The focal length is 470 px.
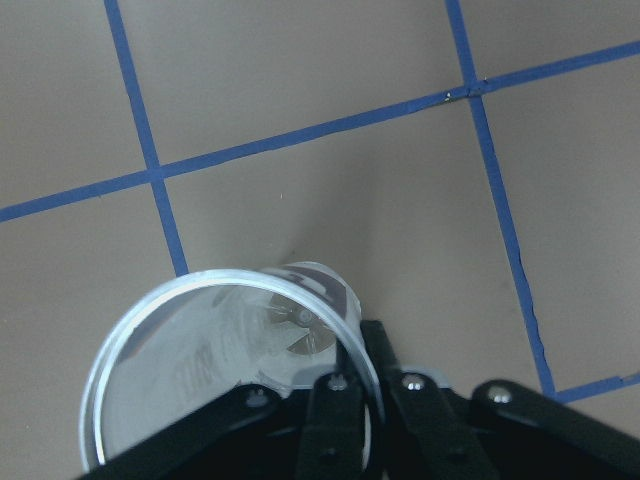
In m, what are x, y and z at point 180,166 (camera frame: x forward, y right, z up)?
(0.346, -0.109, 0.053)

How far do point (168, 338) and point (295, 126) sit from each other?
0.196m

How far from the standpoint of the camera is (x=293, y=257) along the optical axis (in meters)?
0.346

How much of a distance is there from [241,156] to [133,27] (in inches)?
4.91

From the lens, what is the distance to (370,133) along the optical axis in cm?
34.7

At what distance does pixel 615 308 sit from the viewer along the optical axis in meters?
0.348

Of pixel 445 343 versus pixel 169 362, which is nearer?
pixel 169 362

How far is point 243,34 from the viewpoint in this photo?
34.6 centimetres

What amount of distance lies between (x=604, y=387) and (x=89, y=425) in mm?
343

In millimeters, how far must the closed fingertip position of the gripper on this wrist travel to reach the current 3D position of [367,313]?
189

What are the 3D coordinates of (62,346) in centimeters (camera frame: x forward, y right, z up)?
(34.5, -19.6, -8.0)

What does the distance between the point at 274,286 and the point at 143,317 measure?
5.6 cm

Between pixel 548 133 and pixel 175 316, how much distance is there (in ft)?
0.965

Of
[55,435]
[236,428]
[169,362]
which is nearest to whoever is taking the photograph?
[236,428]

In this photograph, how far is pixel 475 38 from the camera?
1.140ft

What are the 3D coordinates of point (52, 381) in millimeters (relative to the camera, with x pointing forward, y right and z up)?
(344, -203, -106)

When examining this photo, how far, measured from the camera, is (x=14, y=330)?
1.129 feet

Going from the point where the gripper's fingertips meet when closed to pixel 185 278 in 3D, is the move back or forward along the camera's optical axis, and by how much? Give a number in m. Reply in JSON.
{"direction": "forward", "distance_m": 0.030}

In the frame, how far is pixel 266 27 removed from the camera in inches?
13.64

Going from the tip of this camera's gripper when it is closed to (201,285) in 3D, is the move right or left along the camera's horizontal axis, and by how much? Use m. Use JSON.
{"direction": "left", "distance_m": 0.064}

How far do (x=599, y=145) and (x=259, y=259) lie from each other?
0.875ft

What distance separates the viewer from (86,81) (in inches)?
13.61

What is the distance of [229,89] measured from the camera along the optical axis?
34.6 centimetres

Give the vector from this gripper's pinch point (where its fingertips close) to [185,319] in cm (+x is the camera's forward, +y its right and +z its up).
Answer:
(4.9, -7.5, 0.3)

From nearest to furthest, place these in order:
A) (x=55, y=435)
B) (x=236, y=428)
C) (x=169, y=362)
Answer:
1. (x=236, y=428)
2. (x=169, y=362)
3. (x=55, y=435)

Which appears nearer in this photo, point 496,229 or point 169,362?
point 169,362
